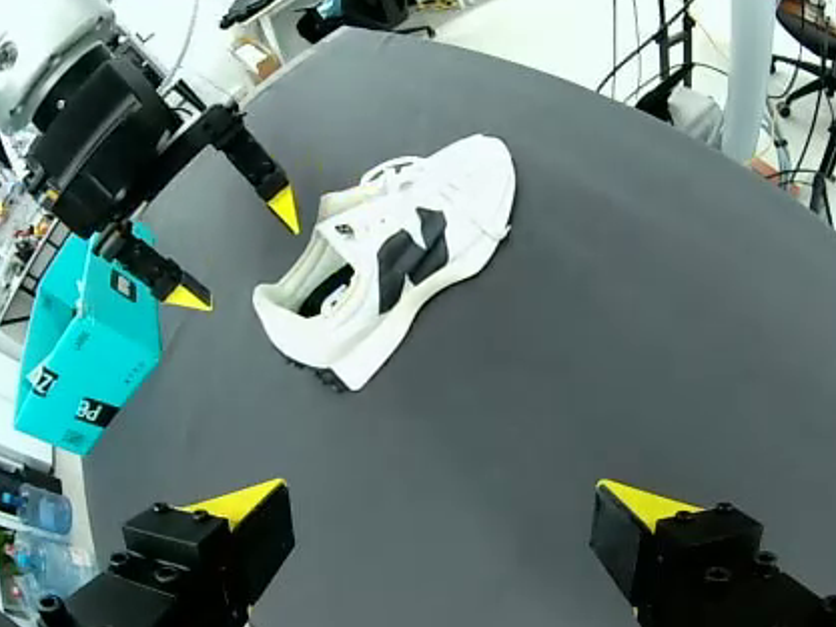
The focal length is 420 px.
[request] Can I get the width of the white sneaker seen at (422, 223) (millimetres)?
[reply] Around 121 millimetres.
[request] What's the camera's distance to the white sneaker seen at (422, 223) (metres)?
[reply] Around 0.345 metres.
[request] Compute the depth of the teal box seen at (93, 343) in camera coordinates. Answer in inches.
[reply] Around 17.1 inches.
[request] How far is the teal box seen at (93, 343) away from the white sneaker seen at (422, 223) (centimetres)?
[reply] Around 48.4 centimetres.
